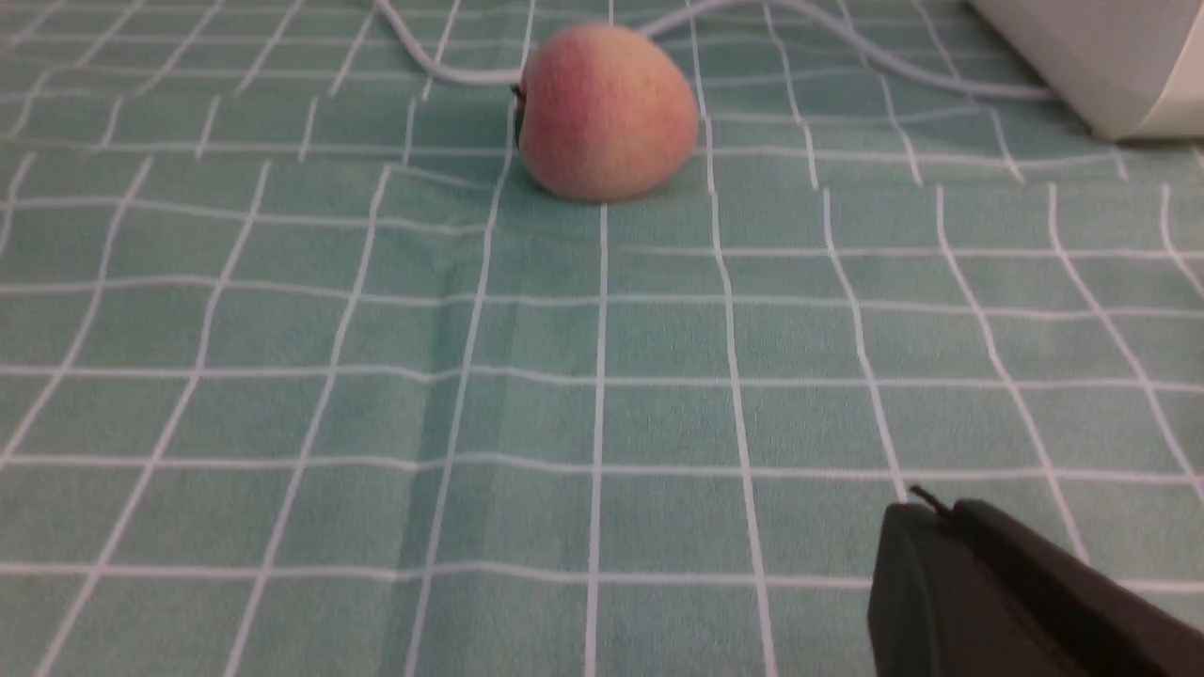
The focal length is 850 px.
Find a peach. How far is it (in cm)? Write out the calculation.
Position in the image: (608, 123)
Edge pixels: (519, 112), (697, 112)
Size in pixels = 697 - 519 = 178 px
Physical size ≈ 7.4 cm
Depth = focal length · physical size / size in pixels = 850 · 7.4 / 178 = 35.3 cm
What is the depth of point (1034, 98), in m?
0.45
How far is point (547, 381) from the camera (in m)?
0.29
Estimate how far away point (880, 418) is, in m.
0.29
